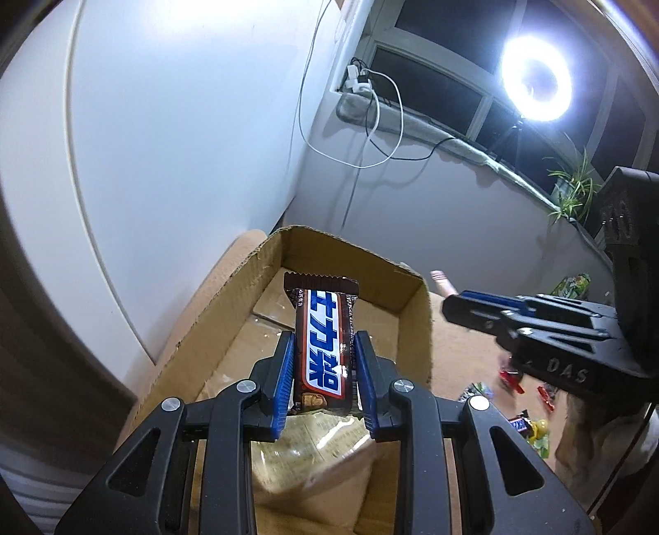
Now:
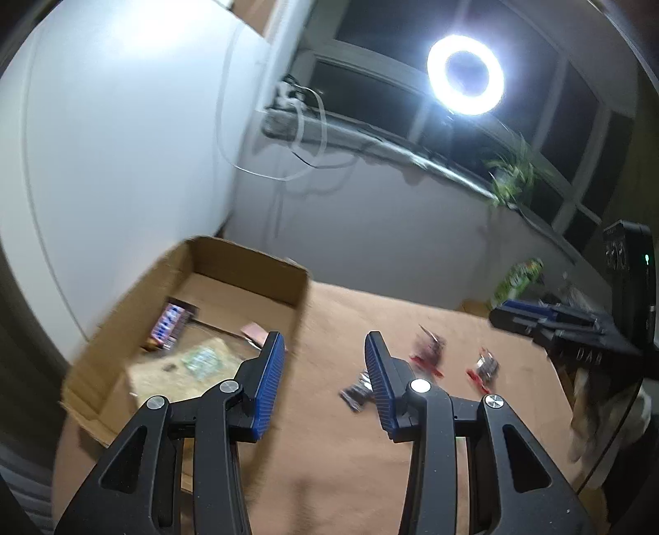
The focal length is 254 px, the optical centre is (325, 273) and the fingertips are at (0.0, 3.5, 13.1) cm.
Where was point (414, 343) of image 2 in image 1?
[499, 357]
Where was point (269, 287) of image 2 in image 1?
[374, 291]
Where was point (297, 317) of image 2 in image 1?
[406, 328]
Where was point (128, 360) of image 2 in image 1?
[211, 381]
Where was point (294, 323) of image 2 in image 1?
[399, 334]
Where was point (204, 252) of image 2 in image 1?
[297, 244]
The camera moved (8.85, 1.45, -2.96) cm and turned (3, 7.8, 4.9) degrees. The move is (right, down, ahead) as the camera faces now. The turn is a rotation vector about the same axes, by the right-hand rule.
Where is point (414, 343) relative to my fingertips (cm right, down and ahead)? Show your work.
Match in image 1: (499, 357)
Lens distortion: too large to triangulate
Estimated depth ≈ 34.6 cm
Right of the camera ≈ 13.1 cm
Down from the camera ≈ 10.2 cm
Offset = (right, down, depth) − fingertips = (13.1, 10.2, 34.6) − (0.0, 3.5, 13.1) = (13.1, 6.7, 21.5) cm
Between the fingers? no
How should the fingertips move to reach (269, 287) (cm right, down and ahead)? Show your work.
Match in image 1: (374, 291)
Lens distortion: small
With the camera's turn undone = (374, 291) rotated by (-3, -7.8, -4.9) degrees = (341, 301)
Disparity in x = 341 − 269 = 72 px
Pixels from centre = 341 − 325 = 16 px
Depth = (focal length × move right − pixels from centre × move ahead) / disparity = (254 × 8.85 − 16 × (-2.96)) / 72 = (2247.9 − (-47.36)) / 72 = 2295.26 / 72 = 31.9 cm
Right of the camera = (x − centre x) × depth / focal length = (269 − 325) × 31.9 / 254 = -7.0 cm
Down from the camera = (y − centre y) × depth / focal length = (287 − 273) × 31.9 / 254 = 1.8 cm
Offset = (right, down, depth) − fingertips = (-7.0, 1.8, 31.9) − (0.0, 3.5, 13.1) = (-7.0, -1.7, 18.8) cm
Between the fingers? no
